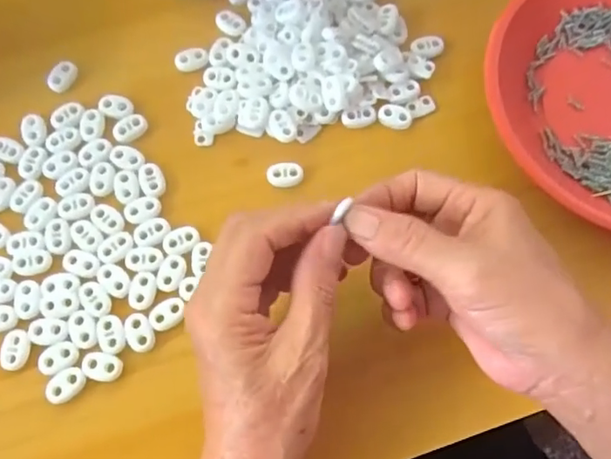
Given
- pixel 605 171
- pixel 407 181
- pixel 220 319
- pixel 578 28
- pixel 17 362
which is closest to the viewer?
pixel 220 319

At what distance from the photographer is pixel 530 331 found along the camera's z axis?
0.235 metres

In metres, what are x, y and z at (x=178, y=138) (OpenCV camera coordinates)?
(-0.083, -0.059, 0.359)

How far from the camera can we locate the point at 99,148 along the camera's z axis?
1.147 ft

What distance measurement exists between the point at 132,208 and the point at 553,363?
0.800ft

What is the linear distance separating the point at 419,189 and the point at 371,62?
0.119m

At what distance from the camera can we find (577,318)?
23.2 cm

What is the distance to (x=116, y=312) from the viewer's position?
0.323 m

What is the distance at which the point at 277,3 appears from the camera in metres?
0.376

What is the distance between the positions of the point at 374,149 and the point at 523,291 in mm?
157

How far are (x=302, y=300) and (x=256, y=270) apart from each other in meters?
0.025

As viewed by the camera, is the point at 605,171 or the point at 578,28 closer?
the point at 605,171

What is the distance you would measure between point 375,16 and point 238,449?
286 mm

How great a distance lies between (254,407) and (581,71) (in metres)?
0.310

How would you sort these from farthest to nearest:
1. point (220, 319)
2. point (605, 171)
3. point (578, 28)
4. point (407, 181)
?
point (578, 28) → point (605, 171) → point (407, 181) → point (220, 319)

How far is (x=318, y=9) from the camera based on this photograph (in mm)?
363

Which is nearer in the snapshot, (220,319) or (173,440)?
(220,319)

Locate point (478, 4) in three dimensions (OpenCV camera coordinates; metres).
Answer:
(0.120, -0.157, 0.392)

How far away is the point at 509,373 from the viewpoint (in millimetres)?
261

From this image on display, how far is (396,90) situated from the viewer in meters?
0.369

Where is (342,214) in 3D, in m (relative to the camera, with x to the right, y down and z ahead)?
(0.018, -0.007, 0.267)

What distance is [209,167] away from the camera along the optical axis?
14.20 inches

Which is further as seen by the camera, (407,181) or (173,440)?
(173,440)
